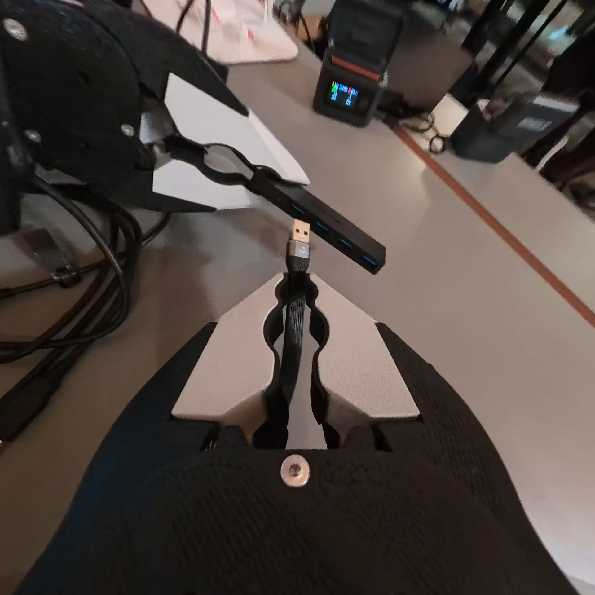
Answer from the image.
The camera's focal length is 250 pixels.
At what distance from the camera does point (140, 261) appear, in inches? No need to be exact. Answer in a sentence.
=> The distance between the lens and point (140, 261) is 7 inches.
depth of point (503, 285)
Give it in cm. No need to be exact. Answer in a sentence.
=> Point (503, 285) has a depth from the camera of 26 centimeters.
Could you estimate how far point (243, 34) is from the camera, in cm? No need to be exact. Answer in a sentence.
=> Along the camera's viewing axis, point (243, 34) is 33 centimeters out.
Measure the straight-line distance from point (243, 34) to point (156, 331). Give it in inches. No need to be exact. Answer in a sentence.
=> The 3D distance between point (243, 34) and point (156, 331) comes to 16 inches.
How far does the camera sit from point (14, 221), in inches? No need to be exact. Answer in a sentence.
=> Seen from the camera, point (14, 221) lies at a depth of 3 inches.
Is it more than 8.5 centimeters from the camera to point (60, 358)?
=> yes
